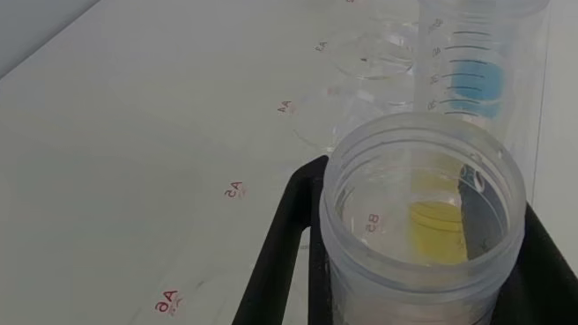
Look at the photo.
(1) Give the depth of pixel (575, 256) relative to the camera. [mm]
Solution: 221 mm
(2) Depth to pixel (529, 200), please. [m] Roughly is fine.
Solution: 0.24 m
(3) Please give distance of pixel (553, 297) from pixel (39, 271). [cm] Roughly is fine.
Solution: 19 cm
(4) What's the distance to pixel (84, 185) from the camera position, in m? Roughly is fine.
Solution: 0.26 m
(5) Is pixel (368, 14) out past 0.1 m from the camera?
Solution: yes
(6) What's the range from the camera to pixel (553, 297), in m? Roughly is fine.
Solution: 0.08 m
